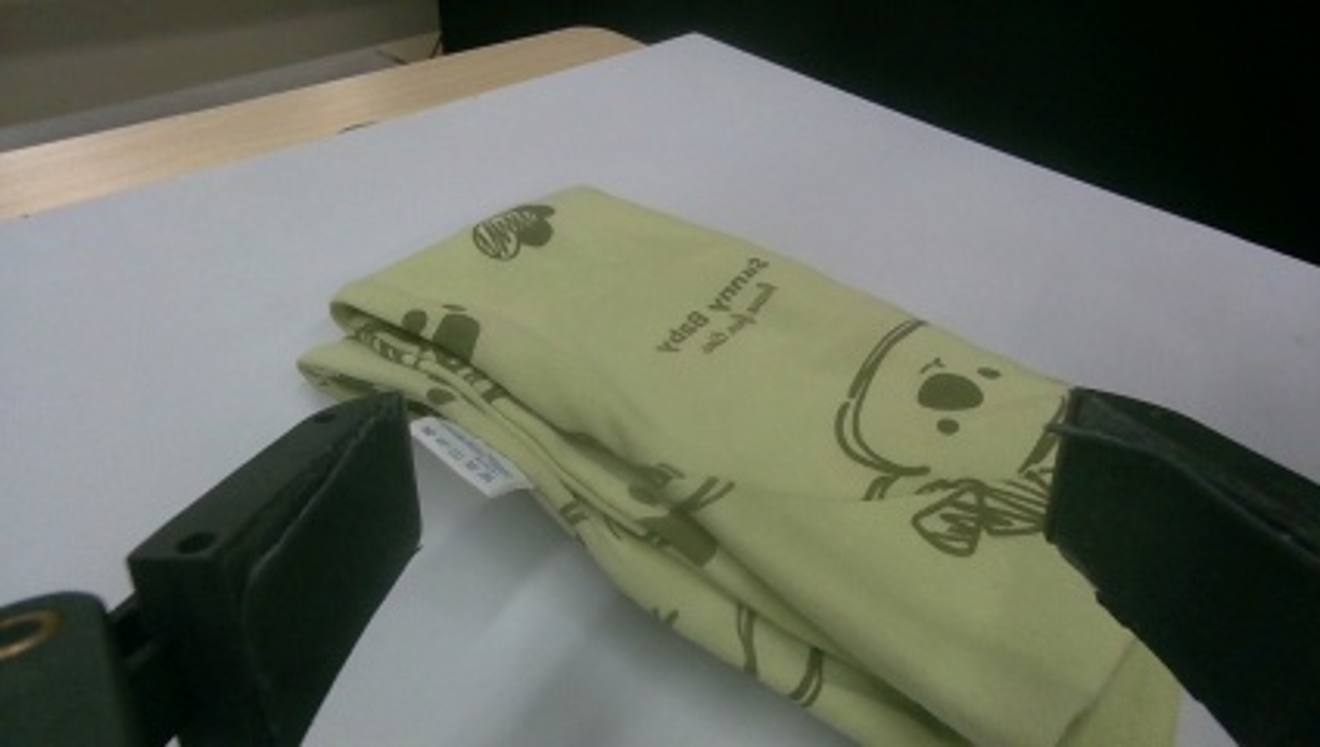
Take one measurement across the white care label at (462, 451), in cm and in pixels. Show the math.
Real size ≈ 2.6 cm
Endpoints: (422, 421), (514, 490)
Size in the image = √((514 - 422)² + (490 - 421)²) = 115 px
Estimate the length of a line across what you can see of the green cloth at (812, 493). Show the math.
Real size ≈ 21.6 cm
Endpoints: (353, 283), (1134, 641)
Size in the image = √((1134 - 353)² + (641 - 283)²) = 859 px
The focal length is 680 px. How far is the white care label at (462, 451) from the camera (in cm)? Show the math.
Depth = focal length × real size / size in the image = 680 × 2.6 / 115 = 15.4 cm
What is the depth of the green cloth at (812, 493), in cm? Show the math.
Depth = focal length × real size / size in the image = 680 × 21.6 / 859 = 17.1 cm
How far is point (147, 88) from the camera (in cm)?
119.1
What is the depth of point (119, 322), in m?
0.208
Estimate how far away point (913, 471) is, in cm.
16.7
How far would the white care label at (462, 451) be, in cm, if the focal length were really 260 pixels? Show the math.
Depth = focal length × real size / size in the image = 260 × 2.6 / 115 = 5.9 cm
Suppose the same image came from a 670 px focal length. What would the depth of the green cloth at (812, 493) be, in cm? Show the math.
Depth = focal length × real size / size in the image = 670 × 21.6 / 859 = 16.8 cm
